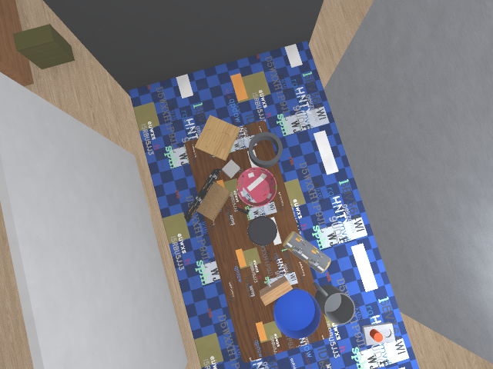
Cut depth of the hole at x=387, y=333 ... 0.7 cm
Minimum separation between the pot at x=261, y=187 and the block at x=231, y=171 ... 2.8 cm
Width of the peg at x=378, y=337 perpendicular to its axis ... 2.4 cm
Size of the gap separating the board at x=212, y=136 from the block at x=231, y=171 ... 1.4 cm
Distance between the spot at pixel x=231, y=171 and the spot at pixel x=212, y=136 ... 12.7 cm
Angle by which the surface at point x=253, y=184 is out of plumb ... 90°
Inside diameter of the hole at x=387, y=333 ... 2.4 cm
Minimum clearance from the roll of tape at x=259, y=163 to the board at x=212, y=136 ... 4.8 cm
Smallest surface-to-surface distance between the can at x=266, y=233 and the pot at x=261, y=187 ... 3.2 cm
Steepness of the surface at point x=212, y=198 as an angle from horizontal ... 0°
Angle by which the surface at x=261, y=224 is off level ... 0°
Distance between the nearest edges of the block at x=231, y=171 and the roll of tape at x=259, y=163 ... 4.3 cm
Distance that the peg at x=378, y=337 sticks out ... 3.1 cm
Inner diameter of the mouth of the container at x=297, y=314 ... 12.5 cm
